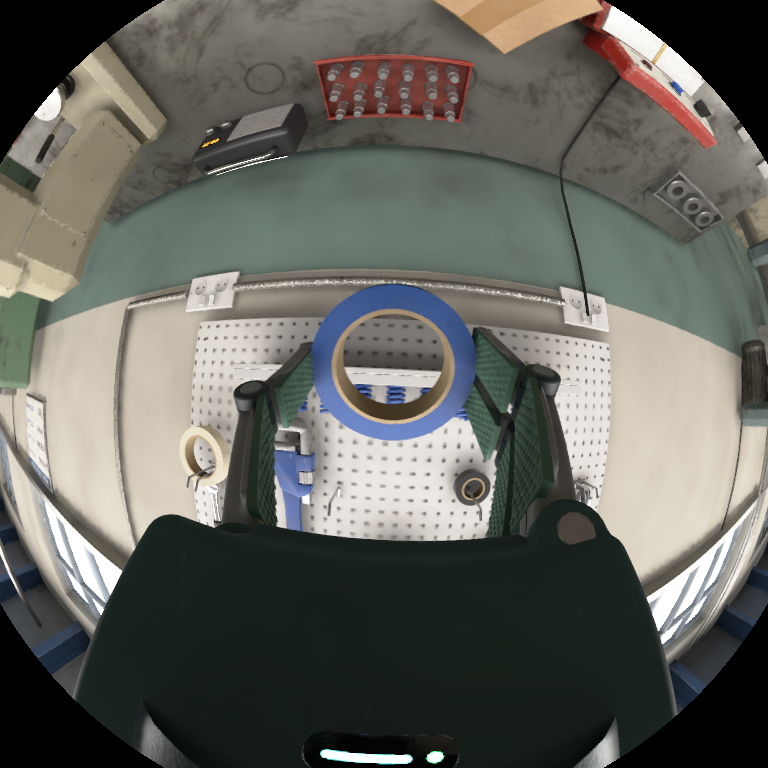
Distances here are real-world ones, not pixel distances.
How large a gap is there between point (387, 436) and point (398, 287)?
4.20 inches

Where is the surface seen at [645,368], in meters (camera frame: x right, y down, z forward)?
(0.681, -0.040, 0.455)

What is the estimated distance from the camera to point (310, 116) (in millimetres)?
389

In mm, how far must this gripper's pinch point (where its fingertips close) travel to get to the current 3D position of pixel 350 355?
289

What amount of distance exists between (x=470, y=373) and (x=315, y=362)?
0.343 ft

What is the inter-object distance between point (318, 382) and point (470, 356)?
104mm

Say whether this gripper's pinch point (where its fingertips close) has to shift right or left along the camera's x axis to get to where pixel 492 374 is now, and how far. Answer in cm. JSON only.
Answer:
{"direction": "right", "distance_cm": 5.4}

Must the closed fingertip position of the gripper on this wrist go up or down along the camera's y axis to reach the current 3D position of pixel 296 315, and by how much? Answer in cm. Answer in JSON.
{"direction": "up", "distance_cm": 12.5}

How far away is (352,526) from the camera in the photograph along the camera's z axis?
0.436 meters

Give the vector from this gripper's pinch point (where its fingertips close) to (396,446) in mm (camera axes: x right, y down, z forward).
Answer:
(15, 113, 267)

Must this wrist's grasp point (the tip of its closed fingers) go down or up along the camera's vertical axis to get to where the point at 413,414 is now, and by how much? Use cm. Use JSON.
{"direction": "down", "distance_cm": 3.0}

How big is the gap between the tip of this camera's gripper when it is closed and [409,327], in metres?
0.295

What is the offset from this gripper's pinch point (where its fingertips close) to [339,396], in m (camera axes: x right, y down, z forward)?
(-0.037, 0.016, 0.009)

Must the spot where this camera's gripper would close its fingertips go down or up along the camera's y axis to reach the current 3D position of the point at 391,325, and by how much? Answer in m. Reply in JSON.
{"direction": "up", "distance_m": 0.094}

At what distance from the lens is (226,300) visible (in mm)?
486

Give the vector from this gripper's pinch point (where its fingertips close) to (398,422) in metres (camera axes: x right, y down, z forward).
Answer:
(0.004, 0.036, 0.016)

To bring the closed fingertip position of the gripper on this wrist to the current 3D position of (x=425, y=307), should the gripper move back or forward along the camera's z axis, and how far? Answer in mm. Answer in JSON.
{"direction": "back", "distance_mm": 19}

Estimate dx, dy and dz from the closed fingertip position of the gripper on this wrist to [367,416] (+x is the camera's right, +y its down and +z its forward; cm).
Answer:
(-1.8, 3.1, 1.5)

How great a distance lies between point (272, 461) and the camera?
109 mm

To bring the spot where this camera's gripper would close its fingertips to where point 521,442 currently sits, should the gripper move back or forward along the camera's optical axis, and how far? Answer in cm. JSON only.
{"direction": "back", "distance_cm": 8.4}
